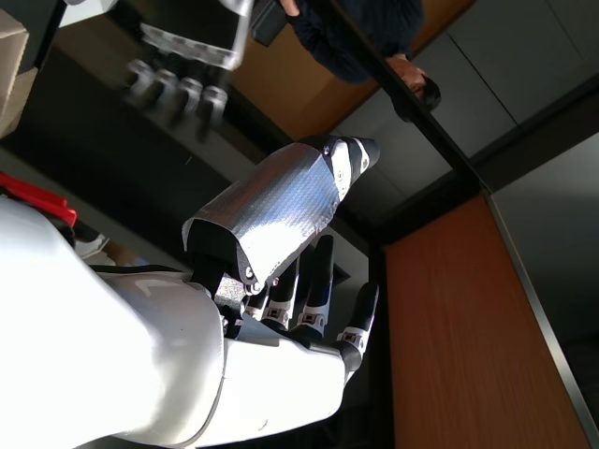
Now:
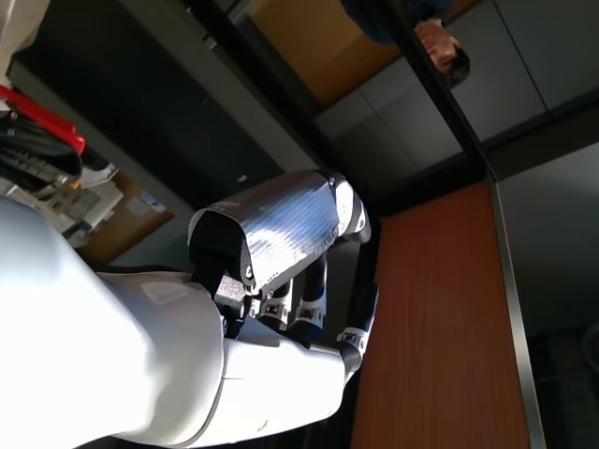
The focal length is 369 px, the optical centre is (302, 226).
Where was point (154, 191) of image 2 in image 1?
[148, 255]
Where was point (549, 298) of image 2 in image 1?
[559, 306]
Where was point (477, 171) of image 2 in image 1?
[471, 186]
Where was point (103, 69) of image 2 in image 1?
[87, 143]
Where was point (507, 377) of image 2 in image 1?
[551, 388]
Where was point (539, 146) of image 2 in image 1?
[518, 158]
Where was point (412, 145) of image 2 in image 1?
[396, 175]
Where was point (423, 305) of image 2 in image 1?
[444, 327]
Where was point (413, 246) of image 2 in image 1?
[421, 269]
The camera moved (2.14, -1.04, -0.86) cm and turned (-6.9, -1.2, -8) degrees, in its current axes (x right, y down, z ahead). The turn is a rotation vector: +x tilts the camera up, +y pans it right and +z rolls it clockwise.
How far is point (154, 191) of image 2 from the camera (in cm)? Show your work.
Same point in image 1: (148, 255)
Lens distortion: small
Without the rotation = (148, 255) rotated by (6.9, 1.2, 8) degrees = (157, 190)
Parallax in x = 157 − 154 = 3 px, too small to triangulate
Depth by eye ≈ 296.7 cm
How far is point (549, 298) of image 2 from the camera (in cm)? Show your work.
Same point in image 1: (559, 306)
Lens distortion: small
Without the rotation = (559, 306) rotated by (6.9, 1.2, 8) degrees = (554, 296)
Parallax in x = 554 − 549 = 5 px, too small to triangulate
Depth by eye ≈ 250.9 cm
